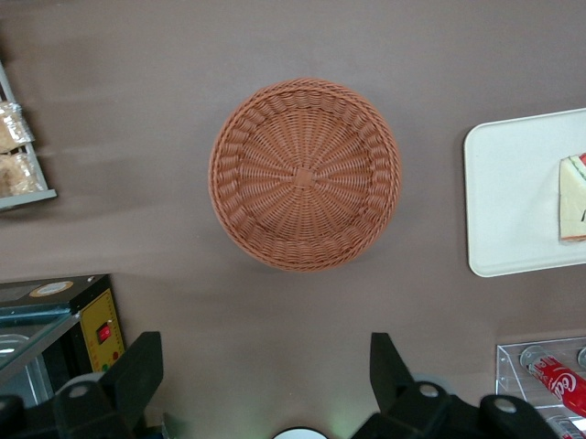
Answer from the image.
[request] Judging by depth only, is the spot at (57, 181) nearer to the viewer than the spot at (551, 398)? Return a boolean.
[reply] true
[request] Based on this photo, what's the distance between the spot at (551, 398) and the spot at (57, 181)? Roughly is fine.
[reply] 994 millimeters
[request] dist the spot at (268, 270) to the spot at (397, 67)? Roughly is fine.
[reply] 396 millimeters
[request] Tell me how far into the scene the spot at (268, 270) sits, measured from the camera. Roughly is fine.
[reply] 631 millimeters
[request] nearer the camera? the spot at (489, 154) or the spot at (207, 417)
[reply] the spot at (489, 154)
